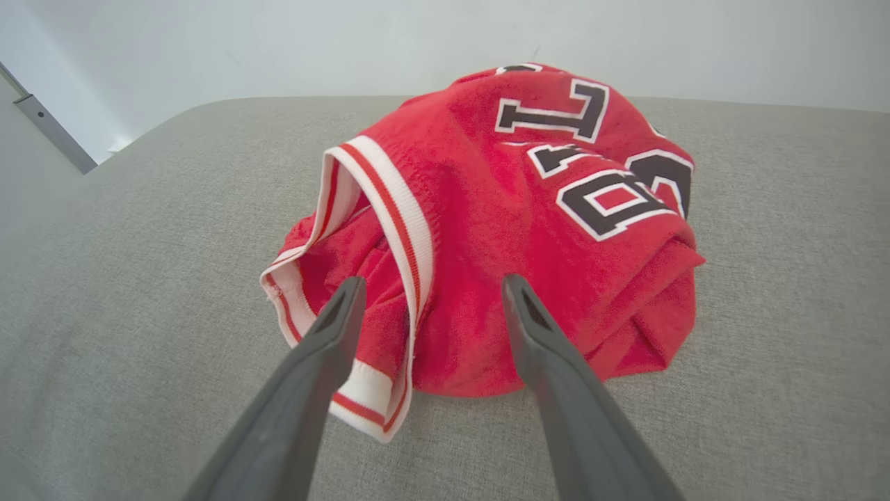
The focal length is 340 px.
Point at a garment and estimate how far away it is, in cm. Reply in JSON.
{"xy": [528, 194], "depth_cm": 14.1}
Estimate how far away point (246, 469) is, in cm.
5.5
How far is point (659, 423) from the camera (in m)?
0.15
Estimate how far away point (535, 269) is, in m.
0.14
